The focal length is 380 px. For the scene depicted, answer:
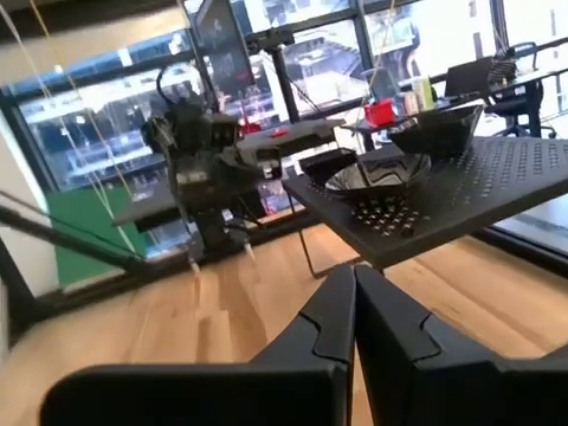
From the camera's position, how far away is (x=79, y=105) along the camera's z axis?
352.4 centimetres

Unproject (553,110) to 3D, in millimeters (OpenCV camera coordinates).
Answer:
(2931, -1117, 3891)

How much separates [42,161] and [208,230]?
11.493ft

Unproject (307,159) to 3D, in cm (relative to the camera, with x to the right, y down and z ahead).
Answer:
(3.0, -6.6, 47.4)

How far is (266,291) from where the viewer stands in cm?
57.7

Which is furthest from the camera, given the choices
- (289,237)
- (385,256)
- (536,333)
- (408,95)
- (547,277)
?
(408,95)

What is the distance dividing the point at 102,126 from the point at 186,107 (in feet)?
11.002

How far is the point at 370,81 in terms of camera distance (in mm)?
3590

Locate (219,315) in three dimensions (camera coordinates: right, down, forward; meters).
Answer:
(-0.089, 0.145, 0.553)

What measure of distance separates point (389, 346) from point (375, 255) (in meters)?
0.173

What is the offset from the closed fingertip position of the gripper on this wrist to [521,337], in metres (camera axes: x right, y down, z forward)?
(0.193, 0.094, 0.218)

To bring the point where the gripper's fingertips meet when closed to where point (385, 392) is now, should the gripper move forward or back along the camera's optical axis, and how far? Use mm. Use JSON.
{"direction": "back", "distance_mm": 37}

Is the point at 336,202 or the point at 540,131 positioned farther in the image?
the point at 540,131

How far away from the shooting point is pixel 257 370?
0.035 metres

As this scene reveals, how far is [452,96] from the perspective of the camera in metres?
2.515

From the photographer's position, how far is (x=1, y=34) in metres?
3.433

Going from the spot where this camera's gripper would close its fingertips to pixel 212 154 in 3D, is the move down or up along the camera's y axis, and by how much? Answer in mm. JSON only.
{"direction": "up", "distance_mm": 108}

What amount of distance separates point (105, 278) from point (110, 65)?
3.200 metres

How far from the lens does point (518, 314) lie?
355 millimetres

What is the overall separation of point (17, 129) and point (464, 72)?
3.720 metres

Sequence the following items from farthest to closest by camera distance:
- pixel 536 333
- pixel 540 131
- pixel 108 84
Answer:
1. pixel 108 84
2. pixel 540 131
3. pixel 536 333

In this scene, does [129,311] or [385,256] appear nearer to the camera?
[385,256]

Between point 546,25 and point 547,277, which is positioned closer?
point 547,277

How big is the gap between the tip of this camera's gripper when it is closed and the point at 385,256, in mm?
134

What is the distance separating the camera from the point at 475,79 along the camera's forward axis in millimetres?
2583

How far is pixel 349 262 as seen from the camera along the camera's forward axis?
58.6cm

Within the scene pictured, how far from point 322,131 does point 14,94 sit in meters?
3.397
